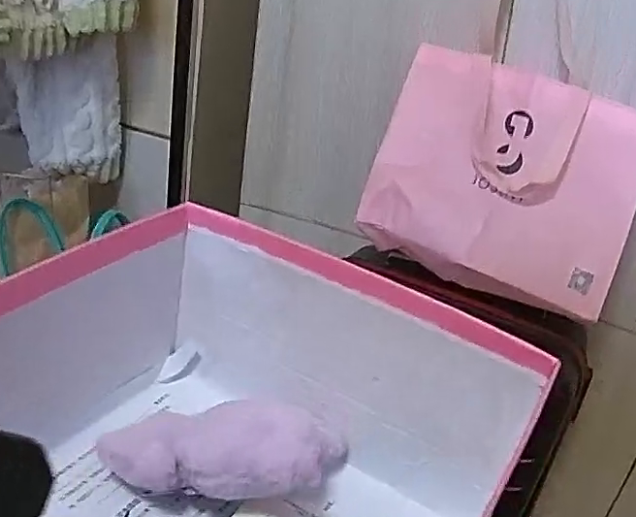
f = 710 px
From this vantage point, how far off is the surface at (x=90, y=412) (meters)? about 0.352 m
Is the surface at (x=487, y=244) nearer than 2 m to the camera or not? yep
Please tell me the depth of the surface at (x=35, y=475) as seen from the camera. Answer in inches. about 4.3 in
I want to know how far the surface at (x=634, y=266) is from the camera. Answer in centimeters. about 91.1 cm
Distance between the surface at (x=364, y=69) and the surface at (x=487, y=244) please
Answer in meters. about 0.309 m
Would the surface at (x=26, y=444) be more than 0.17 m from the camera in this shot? nope
